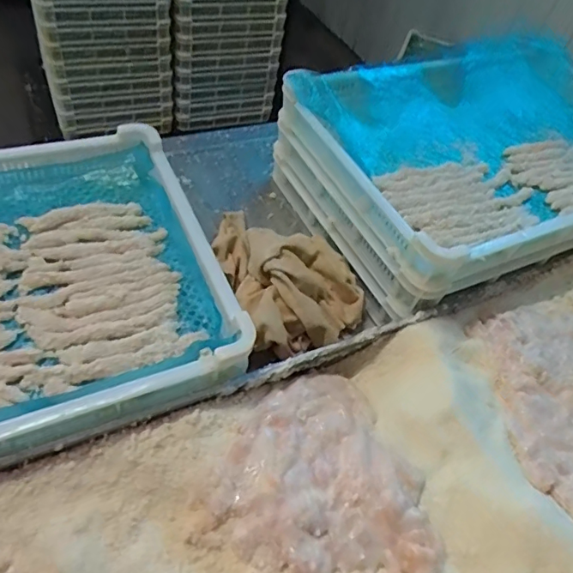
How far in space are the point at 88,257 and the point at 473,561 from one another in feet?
1.681

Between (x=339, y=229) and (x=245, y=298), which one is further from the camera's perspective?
(x=339, y=229)

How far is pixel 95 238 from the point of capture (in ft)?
2.067

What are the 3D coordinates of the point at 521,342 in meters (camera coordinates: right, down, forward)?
(0.281, 0.067, 0.620)

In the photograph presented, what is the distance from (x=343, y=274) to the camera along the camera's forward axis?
721 mm

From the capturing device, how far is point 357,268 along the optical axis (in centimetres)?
72.9

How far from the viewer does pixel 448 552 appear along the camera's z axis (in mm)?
477

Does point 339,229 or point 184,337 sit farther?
point 339,229

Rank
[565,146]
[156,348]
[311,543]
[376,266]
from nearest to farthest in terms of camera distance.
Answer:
[311,543] → [156,348] → [376,266] → [565,146]

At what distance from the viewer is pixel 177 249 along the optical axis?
2.125 ft

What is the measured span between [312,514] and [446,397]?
187 mm

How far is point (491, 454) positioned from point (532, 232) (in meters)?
0.287

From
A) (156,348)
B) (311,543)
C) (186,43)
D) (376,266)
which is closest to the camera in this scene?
(311,543)

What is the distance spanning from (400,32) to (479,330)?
223.2 cm

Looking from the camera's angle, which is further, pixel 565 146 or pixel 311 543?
pixel 565 146

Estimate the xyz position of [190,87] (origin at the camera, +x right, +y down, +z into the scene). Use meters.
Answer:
(-0.357, -0.742, 1.930)

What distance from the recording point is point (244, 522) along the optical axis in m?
0.469

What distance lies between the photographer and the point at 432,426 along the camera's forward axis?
0.536 m

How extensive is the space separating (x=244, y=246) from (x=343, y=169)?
0.170 m

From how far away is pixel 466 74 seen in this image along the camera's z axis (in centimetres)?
90.4

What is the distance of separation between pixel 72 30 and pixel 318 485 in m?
1.526

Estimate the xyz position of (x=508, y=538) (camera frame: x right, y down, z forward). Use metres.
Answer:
(0.200, 0.227, 0.466)

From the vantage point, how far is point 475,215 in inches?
26.87
